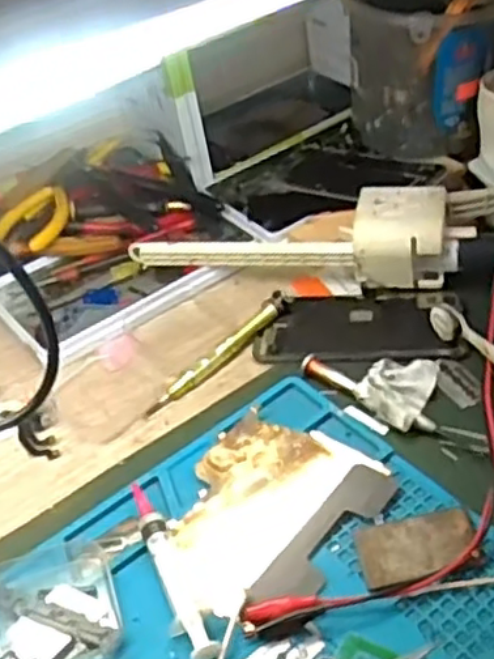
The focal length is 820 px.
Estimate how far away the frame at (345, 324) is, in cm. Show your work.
Edge pixels: (253, 351), (455, 342)
Physical size ≈ 13.2 cm
Size in pixels = √((455 − 253)² + (351 − 342)²) = 202 px
Depth = focal length × physical size ÷ size in pixels = 820 × 13.2 ÷ 202 = 53.6 cm
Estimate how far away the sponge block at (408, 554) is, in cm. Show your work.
Edge pixels: (357, 555), (475, 529)
Physical size ≈ 6.2 cm
Size in pixels = √((475 − 357)² + (555 − 529)²) = 121 px
Depth = focal length × physical size ÷ size in pixels = 820 × 6.2 ÷ 121 = 42.0 cm
